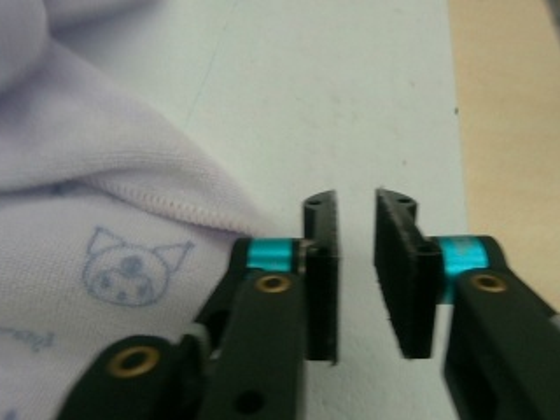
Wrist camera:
closer one? the surface at (76, 30) / the surface at (16, 196)
Reply in plain English.
Answer: Of the surface at (76, 30) and the surface at (16, 196), the shallower in depth is the surface at (16, 196).
How much distance separates the camera from the surface at (98, 328)? Reply in plain English.
Answer: The photo places the surface at (98, 328) at a depth of 93mm.
The surface at (142, 280) or the surface at (403, 366), farther from camera? Reply in plain English.
Answer: Of the pair the surface at (142, 280) and the surface at (403, 366), the one farther out is the surface at (403, 366).
Please report the distance between the lens and the surface at (380, 312). Reply in plain English.
Answer: The surface at (380, 312) has a depth from the camera of 130mm.
How far is the surface at (98, 328) located from the surface at (403, 366)? Reply in plain English.
Answer: The Euclidean distance from the surface at (98, 328) to the surface at (403, 366) measures 90mm.
